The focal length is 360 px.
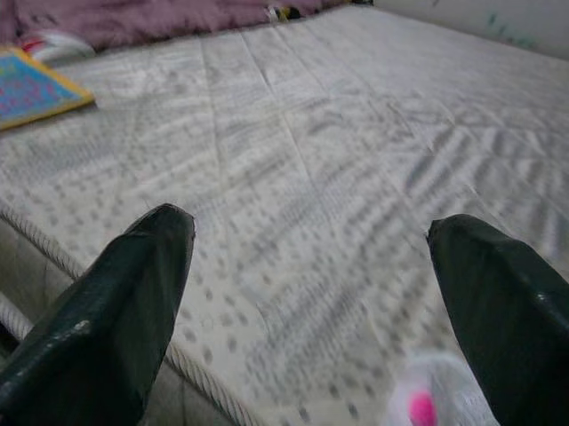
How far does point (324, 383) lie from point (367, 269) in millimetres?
108

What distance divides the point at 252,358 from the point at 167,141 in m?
0.284

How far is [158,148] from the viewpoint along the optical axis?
1.337 ft

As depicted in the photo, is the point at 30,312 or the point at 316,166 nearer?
the point at 30,312

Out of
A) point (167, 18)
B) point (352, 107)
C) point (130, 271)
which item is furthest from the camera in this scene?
point (167, 18)

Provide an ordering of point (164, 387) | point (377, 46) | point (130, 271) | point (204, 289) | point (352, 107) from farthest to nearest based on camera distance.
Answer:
1. point (377, 46)
2. point (352, 107)
3. point (204, 289)
4. point (164, 387)
5. point (130, 271)

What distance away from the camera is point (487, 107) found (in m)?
0.654

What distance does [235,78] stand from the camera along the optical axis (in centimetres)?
60.3

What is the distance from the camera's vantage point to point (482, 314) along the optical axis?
7.7cm

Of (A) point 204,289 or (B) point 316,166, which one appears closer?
(A) point 204,289

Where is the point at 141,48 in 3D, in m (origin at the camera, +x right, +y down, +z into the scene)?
(-0.260, -0.295, 0.658)

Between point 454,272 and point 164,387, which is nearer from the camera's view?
point 454,272

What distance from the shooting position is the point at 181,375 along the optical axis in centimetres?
22.0

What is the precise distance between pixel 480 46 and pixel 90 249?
3.787ft

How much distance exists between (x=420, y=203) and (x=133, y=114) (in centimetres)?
36.9

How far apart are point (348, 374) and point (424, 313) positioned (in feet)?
0.275

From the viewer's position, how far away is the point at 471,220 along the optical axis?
0.091m

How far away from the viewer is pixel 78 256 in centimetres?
27.6

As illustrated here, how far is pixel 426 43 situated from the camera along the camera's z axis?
0.964m

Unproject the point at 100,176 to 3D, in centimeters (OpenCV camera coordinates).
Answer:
(-18.2, -3.3, 35.6)

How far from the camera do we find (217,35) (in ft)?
2.558

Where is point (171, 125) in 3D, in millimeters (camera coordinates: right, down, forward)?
(-142, -106, 454)
